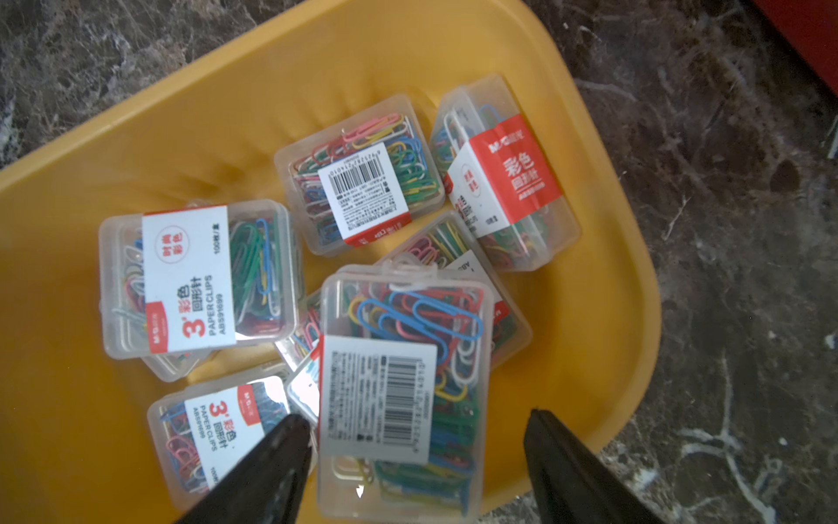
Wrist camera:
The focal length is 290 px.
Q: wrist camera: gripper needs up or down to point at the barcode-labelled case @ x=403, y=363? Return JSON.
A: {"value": "up"}
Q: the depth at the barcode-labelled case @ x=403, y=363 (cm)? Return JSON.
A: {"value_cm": 8.1}
